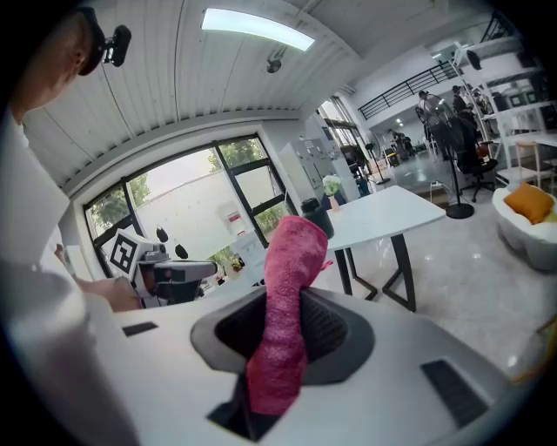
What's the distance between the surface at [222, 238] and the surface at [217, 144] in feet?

About 5.7 ft.

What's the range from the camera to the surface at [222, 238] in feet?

About 6.8 ft.

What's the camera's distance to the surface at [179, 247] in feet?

About 5.6 ft.

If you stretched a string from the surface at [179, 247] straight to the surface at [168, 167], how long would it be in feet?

About 4.5 ft.

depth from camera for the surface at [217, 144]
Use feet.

About 6.9 ft.

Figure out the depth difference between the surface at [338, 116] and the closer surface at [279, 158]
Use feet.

About 7.5 ft.

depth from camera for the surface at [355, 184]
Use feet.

About 9.4 ft.

